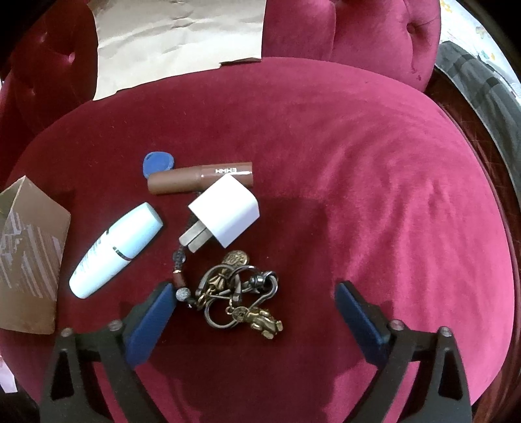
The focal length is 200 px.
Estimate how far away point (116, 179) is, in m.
0.143
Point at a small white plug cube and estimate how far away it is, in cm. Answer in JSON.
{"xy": [225, 216], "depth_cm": 10.1}
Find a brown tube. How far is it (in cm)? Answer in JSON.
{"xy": [200, 178], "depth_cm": 12.4}
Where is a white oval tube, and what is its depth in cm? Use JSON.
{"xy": [117, 249], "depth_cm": 9.9}
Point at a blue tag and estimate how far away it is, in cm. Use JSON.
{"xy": [158, 163], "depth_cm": 14.2}
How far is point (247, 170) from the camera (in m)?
0.122
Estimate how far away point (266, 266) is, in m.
0.117
